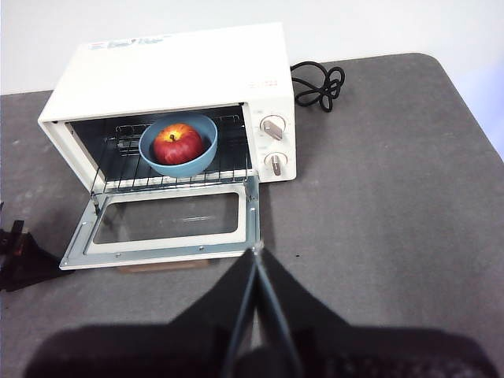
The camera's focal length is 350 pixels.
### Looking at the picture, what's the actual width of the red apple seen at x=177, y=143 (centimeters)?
Close to 7.5 cm.

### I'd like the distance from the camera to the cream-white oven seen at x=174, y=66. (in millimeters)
543 mm from the camera.

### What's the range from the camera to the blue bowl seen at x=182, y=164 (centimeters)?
I'd say 50.5 cm.

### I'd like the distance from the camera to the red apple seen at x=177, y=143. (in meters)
Looks like 0.521 m.

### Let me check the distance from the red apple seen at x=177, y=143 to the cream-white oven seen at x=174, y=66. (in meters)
roughly 0.123 m

